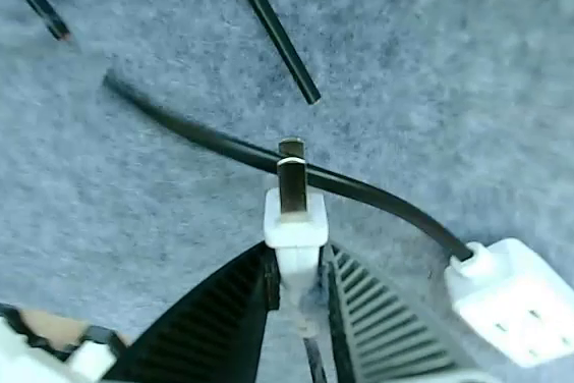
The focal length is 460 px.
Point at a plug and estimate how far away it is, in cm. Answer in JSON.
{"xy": [507, 293], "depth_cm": 15.7}
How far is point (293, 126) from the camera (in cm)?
15.3
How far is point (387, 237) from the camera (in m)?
0.168
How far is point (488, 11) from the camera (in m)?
0.122
